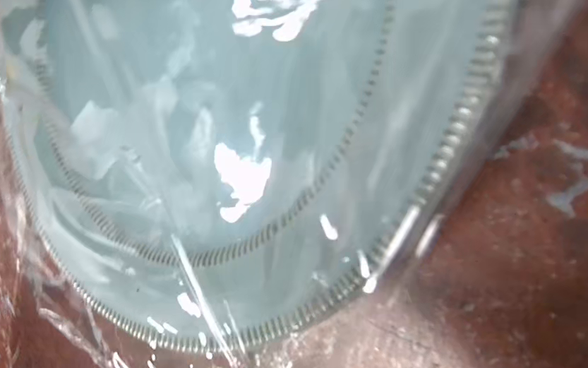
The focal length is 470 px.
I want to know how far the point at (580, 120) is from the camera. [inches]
About 4.7 in from the camera.

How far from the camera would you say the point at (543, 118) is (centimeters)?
Its depth is about 12.4 cm.

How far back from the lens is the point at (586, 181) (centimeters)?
That's 12.0 cm.

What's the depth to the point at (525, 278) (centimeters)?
The camera is 12.6 cm from the point at (525, 278).

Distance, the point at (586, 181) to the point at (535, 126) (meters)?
Close to 0.016 m.

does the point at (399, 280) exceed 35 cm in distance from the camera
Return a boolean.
False

